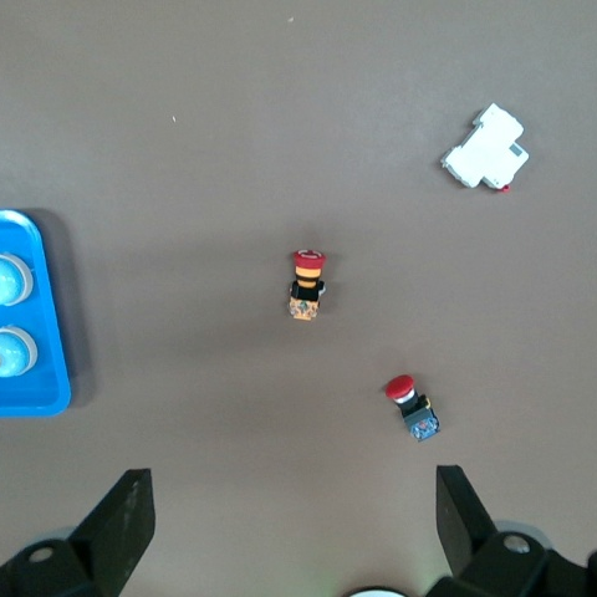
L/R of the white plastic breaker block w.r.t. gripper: right
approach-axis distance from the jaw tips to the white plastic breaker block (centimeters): 35.9
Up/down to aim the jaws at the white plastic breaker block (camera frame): up
